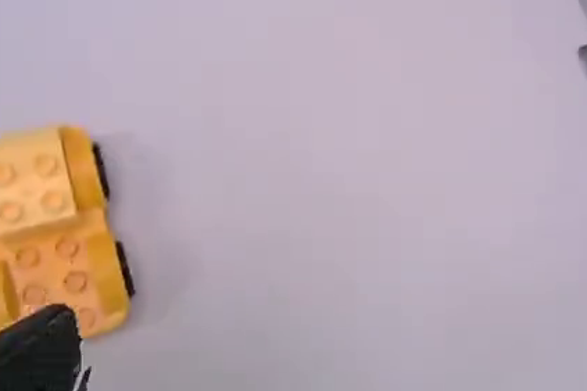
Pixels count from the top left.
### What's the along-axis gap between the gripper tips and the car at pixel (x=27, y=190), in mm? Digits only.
120

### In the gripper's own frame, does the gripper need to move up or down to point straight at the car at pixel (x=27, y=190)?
down

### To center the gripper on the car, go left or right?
left

